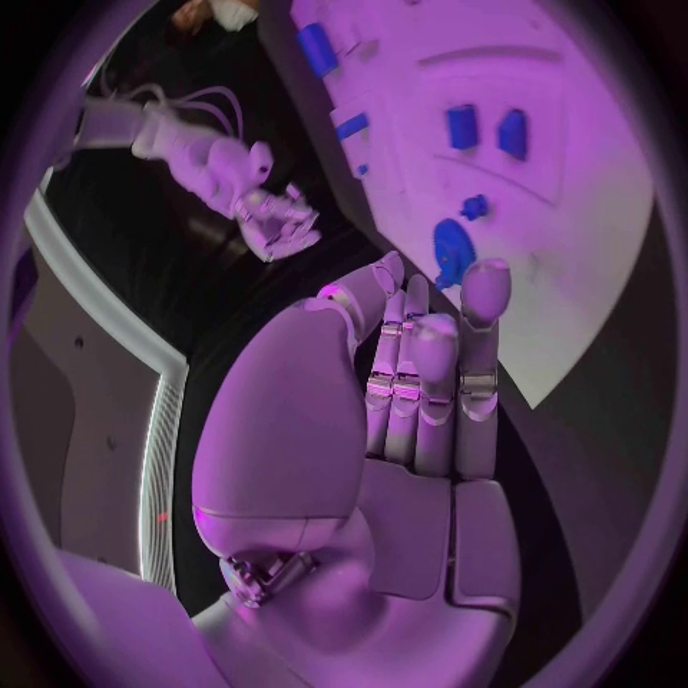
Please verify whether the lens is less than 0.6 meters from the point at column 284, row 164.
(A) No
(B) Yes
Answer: A
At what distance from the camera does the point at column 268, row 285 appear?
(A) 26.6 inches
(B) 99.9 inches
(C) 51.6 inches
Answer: C
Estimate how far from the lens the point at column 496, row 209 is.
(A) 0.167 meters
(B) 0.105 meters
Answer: B
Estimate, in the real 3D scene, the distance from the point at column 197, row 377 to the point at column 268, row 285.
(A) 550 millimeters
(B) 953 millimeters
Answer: B
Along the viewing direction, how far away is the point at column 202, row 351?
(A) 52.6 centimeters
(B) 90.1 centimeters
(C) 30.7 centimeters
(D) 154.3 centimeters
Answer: D
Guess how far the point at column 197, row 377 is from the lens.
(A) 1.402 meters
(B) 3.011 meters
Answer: A
